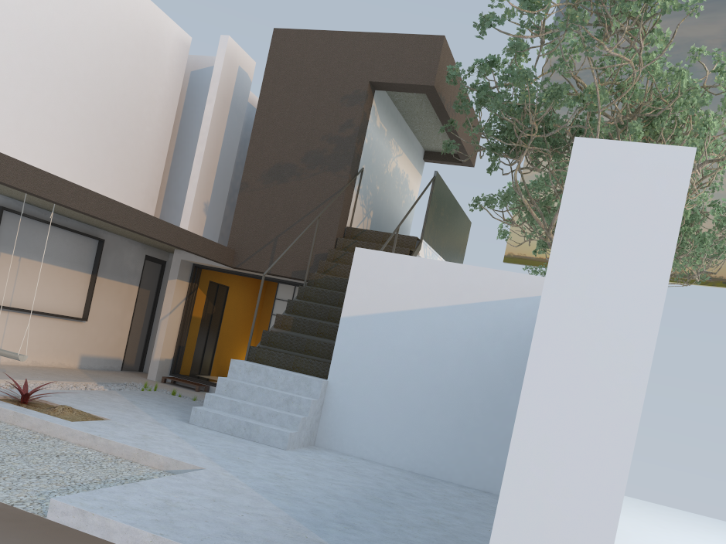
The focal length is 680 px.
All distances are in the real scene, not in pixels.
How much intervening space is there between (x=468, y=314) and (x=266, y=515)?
141 inches

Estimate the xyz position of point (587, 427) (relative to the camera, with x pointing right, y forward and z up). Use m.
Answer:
(0.94, 2.82, -0.65)

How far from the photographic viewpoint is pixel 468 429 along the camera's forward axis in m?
6.90

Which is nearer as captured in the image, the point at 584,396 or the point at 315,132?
the point at 584,396

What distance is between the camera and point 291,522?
411 centimetres

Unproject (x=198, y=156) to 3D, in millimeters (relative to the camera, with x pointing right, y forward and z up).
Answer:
(-2708, 11424, 1886)

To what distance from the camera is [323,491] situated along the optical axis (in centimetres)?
519

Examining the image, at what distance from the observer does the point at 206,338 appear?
1231 centimetres

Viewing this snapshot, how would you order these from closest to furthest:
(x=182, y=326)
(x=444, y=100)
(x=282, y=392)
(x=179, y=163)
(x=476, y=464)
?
(x=476, y=464) < (x=282, y=392) < (x=444, y=100) < (x=182, y=326) < (x=179, y=163)

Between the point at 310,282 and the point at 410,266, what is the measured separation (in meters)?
2.25

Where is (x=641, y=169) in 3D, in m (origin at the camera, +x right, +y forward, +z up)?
(1.17, 2.95, 0.43)

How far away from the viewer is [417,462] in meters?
7.00

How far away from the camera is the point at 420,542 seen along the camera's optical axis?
4296 mm

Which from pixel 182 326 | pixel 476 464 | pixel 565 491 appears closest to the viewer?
pixel 565 491

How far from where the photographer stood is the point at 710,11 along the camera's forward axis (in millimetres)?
20251

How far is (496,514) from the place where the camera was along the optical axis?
2.87 meters

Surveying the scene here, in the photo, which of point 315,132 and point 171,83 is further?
point 171,83

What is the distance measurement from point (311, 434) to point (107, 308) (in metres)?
5.23

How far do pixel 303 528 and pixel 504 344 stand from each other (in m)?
3.53

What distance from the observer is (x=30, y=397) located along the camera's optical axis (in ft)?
20.9

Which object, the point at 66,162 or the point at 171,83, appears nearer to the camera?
the point at 66,162

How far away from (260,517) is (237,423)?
2.89m

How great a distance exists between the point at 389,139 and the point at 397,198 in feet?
4.20
